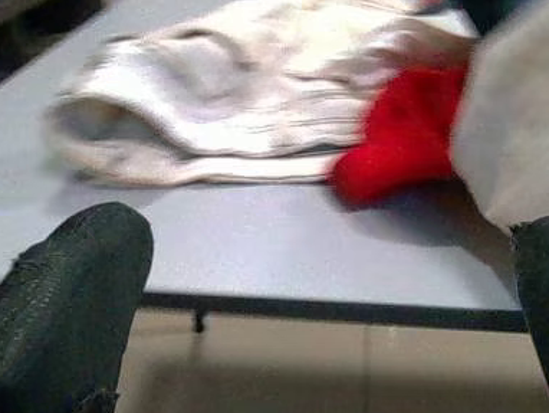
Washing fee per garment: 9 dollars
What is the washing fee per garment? 9 dollars
What distance is there between the cream cloth seen at (234, 107) and the red cloth seen at (410, 135)? Round it. 14 cm
distance camera point (239, 174)
Round it. 40 cm
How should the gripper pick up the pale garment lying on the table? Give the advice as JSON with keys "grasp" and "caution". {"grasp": "Pinch a raised fold or edge of the fabric and lift slowly.", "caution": "Avoid pressing the fingertips hard into the table or dragging nearby items along."}
How far away does the cream cloth seen at (234, 107) sit from the point where this was shot? Round it. 45 cm
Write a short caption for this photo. Gripper reaching towards clothes on a table
Depth reading at the red cloth seen at (410, 135)? Round it. 37 cm
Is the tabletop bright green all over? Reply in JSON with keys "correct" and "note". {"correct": false, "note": "The tabletop is a pale grey or white, not bright green."}
